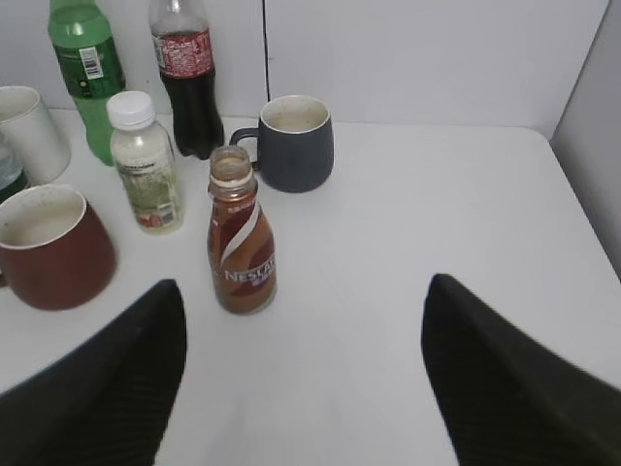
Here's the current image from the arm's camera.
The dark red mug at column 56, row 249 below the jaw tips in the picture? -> No
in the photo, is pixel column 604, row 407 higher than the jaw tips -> No
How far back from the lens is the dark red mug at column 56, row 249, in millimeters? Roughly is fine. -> ~375 millimeters
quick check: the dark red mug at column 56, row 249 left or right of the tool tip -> Left
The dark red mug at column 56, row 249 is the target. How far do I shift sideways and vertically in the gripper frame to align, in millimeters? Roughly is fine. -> Left 192 millimeters, then down 107 millimeters
